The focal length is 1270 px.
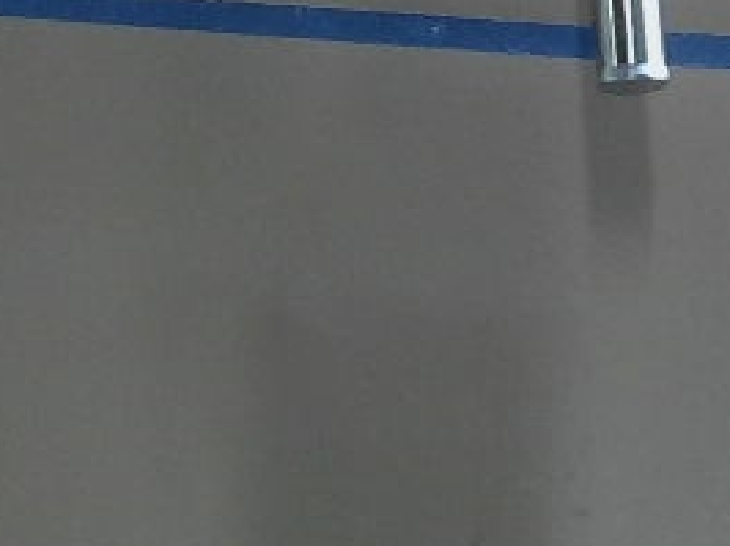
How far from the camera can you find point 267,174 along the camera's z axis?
389 mm

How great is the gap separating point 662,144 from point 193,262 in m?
0.146

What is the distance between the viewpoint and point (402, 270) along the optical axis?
382mm

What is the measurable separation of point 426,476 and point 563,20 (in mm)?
141

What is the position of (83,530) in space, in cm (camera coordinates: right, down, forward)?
(-8.3, 7.6, 40.3)

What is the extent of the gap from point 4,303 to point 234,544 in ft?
0.334

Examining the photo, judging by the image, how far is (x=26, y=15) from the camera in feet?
1.320

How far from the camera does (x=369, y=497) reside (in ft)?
1.266

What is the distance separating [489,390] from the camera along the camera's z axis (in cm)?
37.8

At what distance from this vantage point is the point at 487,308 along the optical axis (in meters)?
0.377

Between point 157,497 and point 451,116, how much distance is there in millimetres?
144

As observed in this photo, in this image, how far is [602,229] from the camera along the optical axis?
0.370 metres

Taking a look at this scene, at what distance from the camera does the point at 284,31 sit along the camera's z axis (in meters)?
0.387

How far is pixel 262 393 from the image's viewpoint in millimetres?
391

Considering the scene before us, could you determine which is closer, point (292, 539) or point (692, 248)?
point (692, 248)

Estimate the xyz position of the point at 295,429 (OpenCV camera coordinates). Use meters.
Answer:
(-0.020, 0.046, 0.390)

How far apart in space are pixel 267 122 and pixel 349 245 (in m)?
0.045

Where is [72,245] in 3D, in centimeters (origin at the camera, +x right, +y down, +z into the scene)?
(-8.9, -0.9, 40.2)

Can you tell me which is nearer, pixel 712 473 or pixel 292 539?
pixel 712 473

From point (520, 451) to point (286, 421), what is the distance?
70mm
